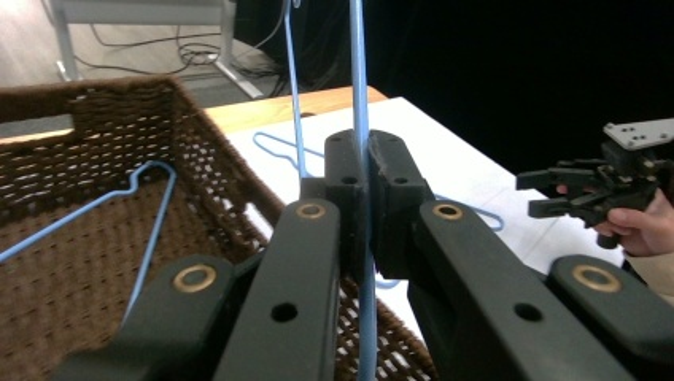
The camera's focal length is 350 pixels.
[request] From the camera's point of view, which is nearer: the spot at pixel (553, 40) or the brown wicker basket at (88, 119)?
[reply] the brown wicker basket at (88, 119)
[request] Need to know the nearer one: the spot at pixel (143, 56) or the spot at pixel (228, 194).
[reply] the spot at pixel (228, 194)
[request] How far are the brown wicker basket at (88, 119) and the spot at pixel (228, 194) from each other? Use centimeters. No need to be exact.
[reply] 15cm
